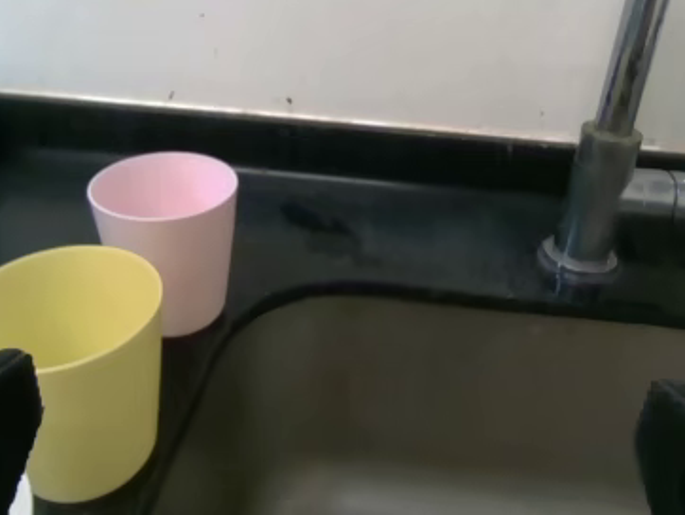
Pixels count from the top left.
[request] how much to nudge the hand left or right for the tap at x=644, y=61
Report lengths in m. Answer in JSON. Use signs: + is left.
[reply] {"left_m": -0.172}
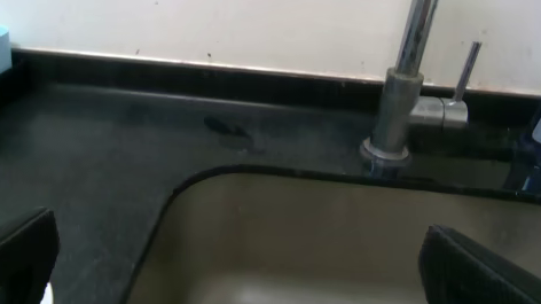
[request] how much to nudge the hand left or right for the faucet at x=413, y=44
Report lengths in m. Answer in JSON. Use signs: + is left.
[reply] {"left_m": -0.164}
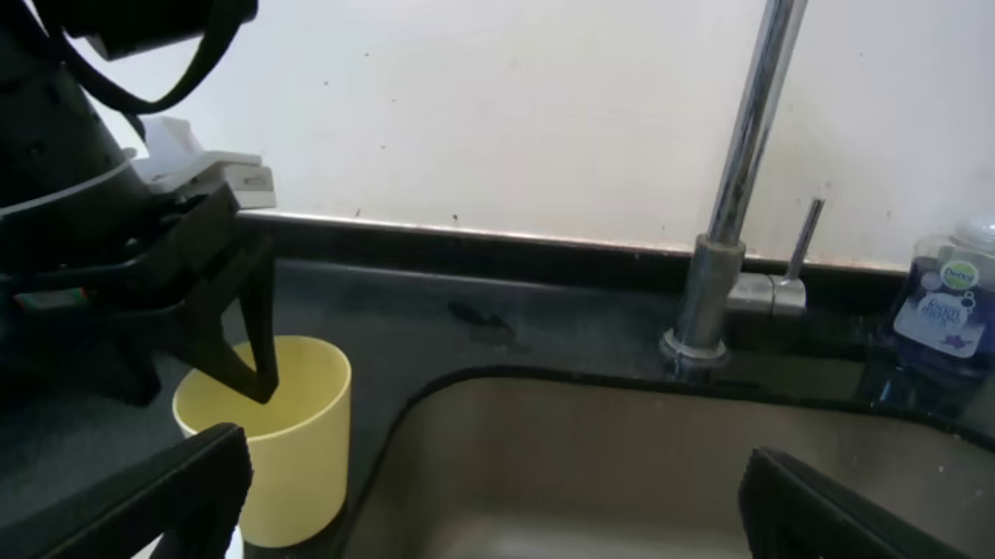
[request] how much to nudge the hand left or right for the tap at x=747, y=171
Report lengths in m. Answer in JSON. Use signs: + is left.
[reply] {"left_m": -0.170}
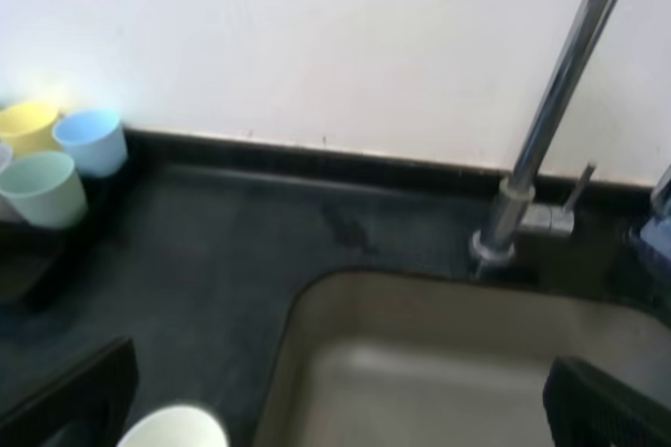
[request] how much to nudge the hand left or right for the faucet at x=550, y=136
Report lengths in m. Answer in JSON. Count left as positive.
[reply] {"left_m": -0.188}
